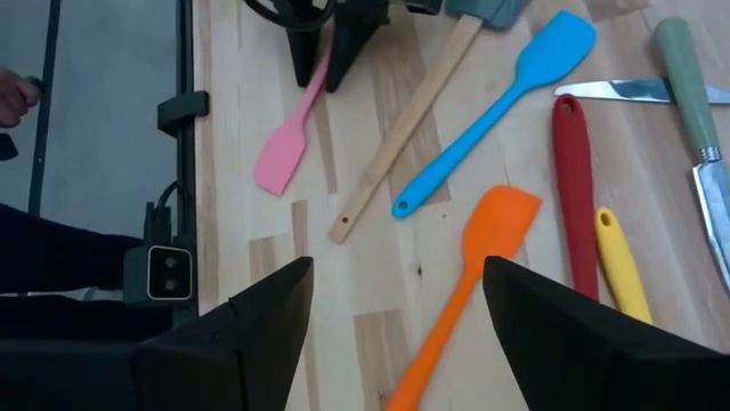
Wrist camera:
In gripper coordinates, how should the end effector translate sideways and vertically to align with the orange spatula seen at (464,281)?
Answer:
6.1 cm to the right, then 8.7 cm down
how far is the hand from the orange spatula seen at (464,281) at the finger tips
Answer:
17.0 cm
